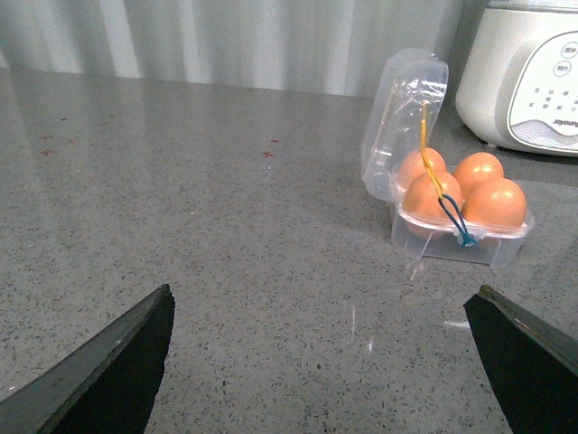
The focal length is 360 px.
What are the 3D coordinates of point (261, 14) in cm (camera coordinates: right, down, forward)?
(-5.1, -39.6, 68.0)

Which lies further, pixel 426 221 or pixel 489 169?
pixel 489 169

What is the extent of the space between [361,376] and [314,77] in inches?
25.72

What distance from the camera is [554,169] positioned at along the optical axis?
45.2cm

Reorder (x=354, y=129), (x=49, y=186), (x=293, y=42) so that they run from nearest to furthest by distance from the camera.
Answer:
(x=49, y=186) → (x=354, y=129) → (x=293, y=42)

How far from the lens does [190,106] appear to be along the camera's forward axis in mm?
609

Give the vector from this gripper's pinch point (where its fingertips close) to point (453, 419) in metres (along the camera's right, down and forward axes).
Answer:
(0.072, 0.074, 0.072)

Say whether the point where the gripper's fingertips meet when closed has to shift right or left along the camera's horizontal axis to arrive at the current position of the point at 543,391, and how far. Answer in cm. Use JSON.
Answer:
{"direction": "right", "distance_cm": 4.5}

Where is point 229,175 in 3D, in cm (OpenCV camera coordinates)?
(-6.3, -5.0, 38.6)

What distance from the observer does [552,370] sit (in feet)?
0.240

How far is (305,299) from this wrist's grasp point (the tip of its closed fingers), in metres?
0.138

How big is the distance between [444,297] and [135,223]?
0.807 feet

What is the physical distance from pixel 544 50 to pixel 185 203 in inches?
17.06

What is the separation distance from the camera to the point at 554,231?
0.327m

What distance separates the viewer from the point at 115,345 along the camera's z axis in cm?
7.4

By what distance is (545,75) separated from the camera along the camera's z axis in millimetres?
417

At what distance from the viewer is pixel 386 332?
21.7 centimetres

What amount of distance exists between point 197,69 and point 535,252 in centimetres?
68.8

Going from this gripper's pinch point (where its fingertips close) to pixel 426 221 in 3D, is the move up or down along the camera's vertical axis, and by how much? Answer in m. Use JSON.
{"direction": "up", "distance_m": 0.023}

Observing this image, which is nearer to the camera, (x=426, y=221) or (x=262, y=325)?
(x=262, y=325)

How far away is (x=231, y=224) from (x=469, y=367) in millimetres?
200

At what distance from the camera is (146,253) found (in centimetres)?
26.8

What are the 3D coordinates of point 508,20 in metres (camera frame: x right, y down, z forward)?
(0.270, -0.247, 0.436)

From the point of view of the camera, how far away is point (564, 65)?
0.409 metres

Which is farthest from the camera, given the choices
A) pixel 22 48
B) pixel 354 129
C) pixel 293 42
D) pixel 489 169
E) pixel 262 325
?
pixel 22 48

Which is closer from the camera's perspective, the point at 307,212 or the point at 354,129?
the point at 307,212

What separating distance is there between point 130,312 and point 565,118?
530 millimetres
